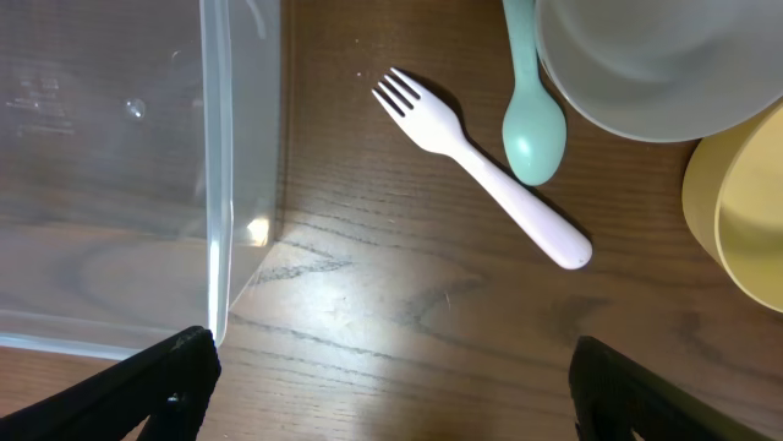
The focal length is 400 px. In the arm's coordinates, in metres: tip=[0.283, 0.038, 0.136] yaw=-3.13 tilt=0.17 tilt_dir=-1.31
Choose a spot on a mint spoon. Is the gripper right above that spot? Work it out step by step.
Mint spoon: at (535, 116)
Going straight down, the gripper lands at: (400, 212)
Gap right in the picture ~ 0.071 m
Gap up in the picture ~ 0.056 m
Picture right, in the arm's axes = (cos(yaw), sin(yaw)) = (cos(-3.13), sin(-3.13)) = (-1.000, -0.012)
Picture up, in the arm's axes = (-sin(yaw), cos(yaw)) = (0.012, -1.000)
Move = gap right * picture right + gap up * picture up = 0.071 * (-1.000, -0.012) + 0.056 * (0.012, -1.000) = (-0.070, -0.057) m
Goal = tip + move = (0.283, 0.038) + (-0.070, -0.057) = (0.213, -0.019) m
Length of the move = sqrt((-0.070)**2 + (-0.057)**2) = 0.090 m
Lined up (within 0.02 m)? 0.090 >= 0.02, so no
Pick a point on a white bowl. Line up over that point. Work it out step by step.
White bowl: at (661, 60)
Going straight down, the gripper lands at: (400, 212)
Gap right in the picture ~ 0.135 m
Gap up in the picture ~ 0.085 m
Picture right, in the arm's axes = (cos(yaw), sin(yaw)) = (cos(-3.13), sin(-3.13)) = (-1.000, -0.012)
Picture up, in the arm's axes = (-sin(yaw), cos(yaw)) = (0.012, -1.000)
Move = gap right * picture right + gap up * picture up = 0.135 * (-1.000, -0.012) + 0.085 * (0.012, -1.000) = (-0.134, -0.087) m
Goal = tip + move = (0.283, 0.038) + (-0.134, -0.087) = (0.149, -0.049) m
Length of the move = sqrt((-0.134)**2 + (-0.087)**2) = 0.160 m
Lined up already (within 0.02 m)? 0.160 >= 0.02, so no
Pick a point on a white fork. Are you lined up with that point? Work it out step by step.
White fork: at (489, 184)
Going straight down, the gripper lands at: (400, 212)
Gap right in the picture ~ 0.051 m
Gap up in the picture ~ 0.018 m
Picture right, in the arm's axes = (cos(yaw), sin(yaw)) = (cos(-3.13), sin(-3.13)) = (-1.000, -0.012)
Picture up, in the arm's axes = (-sin(yaw), cos(yaw)) = (0.012, -1.000)
Move = gap right * picture right + gap up * picture up = 0.051 * (-1.000, -0.012) + 0.018 * (0.012, -1.000) = (-0.051, -0.019) m
Goal = tip + move = (0.283, 0.038) + (-0.051, -0.019) = (0.232, 0.019) m
Length of the move = sqrt((-0.051)**2 + (-0.019)**2) = 0.054 m
Lined up (within 0.02 m)? 0.054 >= 0.02, so no
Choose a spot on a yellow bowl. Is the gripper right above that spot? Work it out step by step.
Yellow bowl: at (749, 208)
Going straight down, the gripper lands at: (400, 212)
Gap right in the picture ~ 0.195 m
Gap up in the picture ~ 0.008 m
Picture right, in the arm's axes = (cos(yaw), sin(yaw)) = (cos(-3.13), sin(-3.13)) = (-1.000, -0.012)
Picture up, in the arm's axes = (-sin(yaw), cos(yaw)) = (0.012, -1.000)
Move = gap right * picture right + gap up * picture up = 0.195 * (-1.000, -0.012) + 0.008 * (0.012, -1.000) = (-0.195, -0.010) m
Goal = tip + move = (0.283, 0.038) + (-0.195, -0.010) = (0.088, 0.028) m
Length of the move = sqrt((-0.195)**2 + (-0.010)**2) = 0.195 m
Lined up (within 0.02 m)? 0.195 >= 0.02, so no
